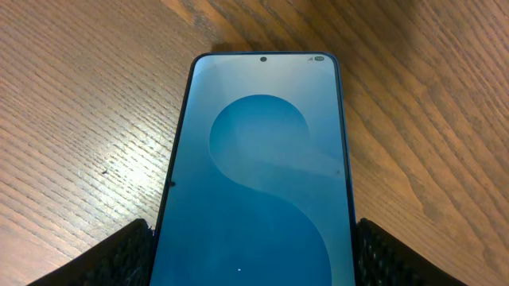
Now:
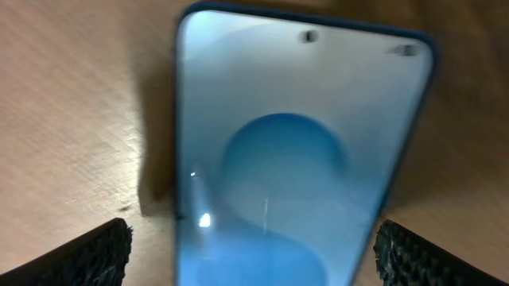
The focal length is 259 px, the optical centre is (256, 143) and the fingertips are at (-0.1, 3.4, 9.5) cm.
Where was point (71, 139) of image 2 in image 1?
[70, 129]
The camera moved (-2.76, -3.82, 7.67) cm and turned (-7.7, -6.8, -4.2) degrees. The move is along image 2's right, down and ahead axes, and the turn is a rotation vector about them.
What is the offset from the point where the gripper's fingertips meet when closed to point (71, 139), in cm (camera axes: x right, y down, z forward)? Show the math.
In image 1: (70, 129)
Lens distortion: small
With the camera's turn undone = (70, 129) rotated by (7.7, 6.8, 4.2) degrees = (113, 84)
Disparity in y = 84 − 139 = -55 px
Pixels from centre = 84 − 143 = -59 px
Depth = (focal length × move down − pixels from centre × move ahead) / disparity = (259 × (-3.82) − (-59) × 7.67) / (-55) = (-989.38 − (-452.53)) / (-55) = -536.85 / (-55) = 9.8 cm
Right of the camera = (x − centre x) × depth / focal length = (71 − 256) × 9.8 / 259 = -7.0 cm
Down from the camera = (y − centre y) × depth / focal length = (139 − 143) × 9.8 / 259 = -0.2 cm
Offset = (right, down, depth) − fingertips = (-7.0, -0.2, 9.8) − (-0.1, 3.4, 9.5) = (-6.9, -3.6, 0.3) cm
Between the fingers? no
